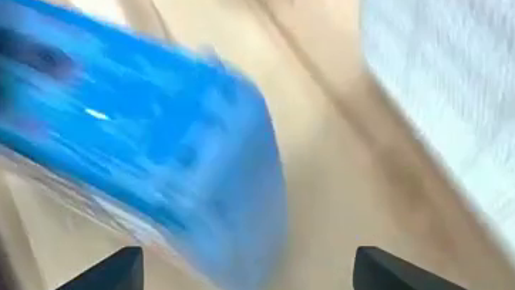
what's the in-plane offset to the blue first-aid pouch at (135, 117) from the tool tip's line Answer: Left: 3.1cm; up: 3.4cm
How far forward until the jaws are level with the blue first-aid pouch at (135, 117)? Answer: 1.6cm
